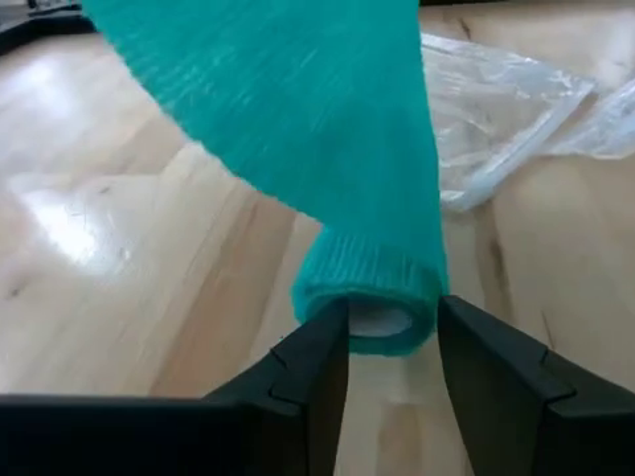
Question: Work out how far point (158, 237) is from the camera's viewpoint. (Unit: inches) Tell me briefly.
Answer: 8.2 in.

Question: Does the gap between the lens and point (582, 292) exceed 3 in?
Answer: Yes.

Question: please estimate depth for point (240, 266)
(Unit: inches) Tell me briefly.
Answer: 7.2 in from the camera.

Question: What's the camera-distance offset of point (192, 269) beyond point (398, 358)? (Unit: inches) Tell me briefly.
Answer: Approximately 1.9 in.

